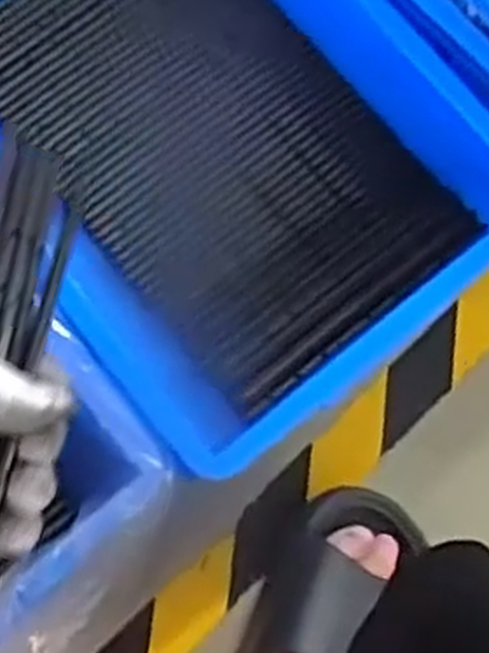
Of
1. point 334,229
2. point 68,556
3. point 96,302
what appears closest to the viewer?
point 68,556

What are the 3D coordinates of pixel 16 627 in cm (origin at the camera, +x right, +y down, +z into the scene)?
(-13.7, 18.1, 62.0)

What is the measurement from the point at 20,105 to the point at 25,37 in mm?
53

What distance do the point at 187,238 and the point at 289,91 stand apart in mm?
142

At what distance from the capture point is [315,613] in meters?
0.645

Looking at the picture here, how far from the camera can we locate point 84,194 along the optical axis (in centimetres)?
77.0

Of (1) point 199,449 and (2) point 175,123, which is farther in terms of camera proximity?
(2) point 175,123

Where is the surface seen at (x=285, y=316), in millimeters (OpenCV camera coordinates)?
(28, -7, 749)

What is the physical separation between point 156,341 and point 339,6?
0.290 meters

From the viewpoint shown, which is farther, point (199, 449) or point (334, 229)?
point (334, 229)

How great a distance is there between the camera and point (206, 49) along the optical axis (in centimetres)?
80.9

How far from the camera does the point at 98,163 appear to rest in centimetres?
77.9

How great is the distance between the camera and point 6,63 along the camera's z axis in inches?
30.20

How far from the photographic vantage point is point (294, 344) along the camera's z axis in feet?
2.420

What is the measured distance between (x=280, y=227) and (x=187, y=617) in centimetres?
28.8

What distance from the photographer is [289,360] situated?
0.732 m

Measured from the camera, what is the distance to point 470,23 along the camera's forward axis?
735 mm

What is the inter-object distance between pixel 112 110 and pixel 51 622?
0.377 meters

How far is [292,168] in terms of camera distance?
798 mm

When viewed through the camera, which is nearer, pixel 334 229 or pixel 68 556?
pixel 68 556

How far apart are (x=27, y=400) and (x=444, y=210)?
1.481 feet

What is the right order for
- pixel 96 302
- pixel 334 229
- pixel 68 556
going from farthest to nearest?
pixel 334 229 > pixel 96 302 > pixel 68 556

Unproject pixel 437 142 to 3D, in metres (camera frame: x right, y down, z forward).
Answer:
(0.137, -0.132, 0.761)
